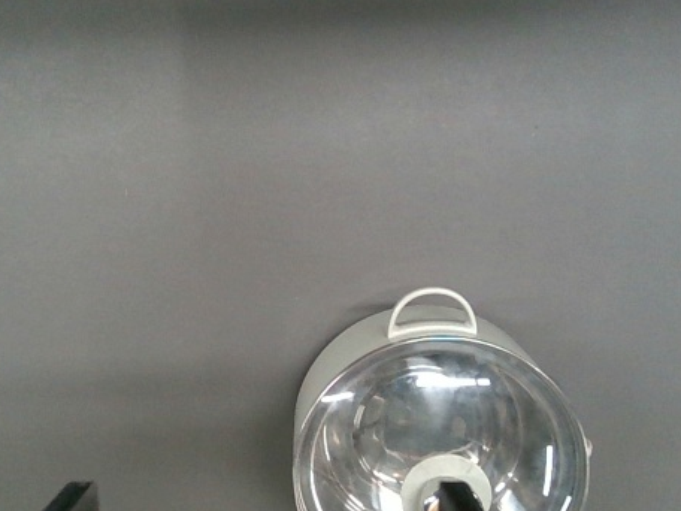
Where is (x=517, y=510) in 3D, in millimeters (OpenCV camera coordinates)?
(157, 227, 510)

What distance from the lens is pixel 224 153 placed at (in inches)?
22.26

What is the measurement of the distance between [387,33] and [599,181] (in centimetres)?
24.8

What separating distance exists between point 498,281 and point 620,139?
0.175 metres

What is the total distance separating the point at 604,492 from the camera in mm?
613

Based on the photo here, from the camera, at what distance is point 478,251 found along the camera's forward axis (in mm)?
584

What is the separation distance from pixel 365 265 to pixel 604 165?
9.76 inches

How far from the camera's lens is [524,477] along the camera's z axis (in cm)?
53.2

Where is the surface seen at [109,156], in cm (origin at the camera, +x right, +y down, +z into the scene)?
(-22.8, -9.8, 56.1)

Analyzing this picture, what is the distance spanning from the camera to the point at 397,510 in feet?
1.815

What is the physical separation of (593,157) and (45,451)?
0.637 m

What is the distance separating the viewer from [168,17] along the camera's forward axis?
0.553 m

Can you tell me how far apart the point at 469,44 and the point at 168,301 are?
1.257ft

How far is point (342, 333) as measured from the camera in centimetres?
55.5

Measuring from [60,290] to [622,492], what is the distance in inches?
24.56

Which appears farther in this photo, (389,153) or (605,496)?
(605,496)

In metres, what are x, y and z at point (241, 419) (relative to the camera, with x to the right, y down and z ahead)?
(-0.104, 0.172, 0.591)

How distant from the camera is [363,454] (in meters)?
0.560

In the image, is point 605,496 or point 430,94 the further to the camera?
point 605,496

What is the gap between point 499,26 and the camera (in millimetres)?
567
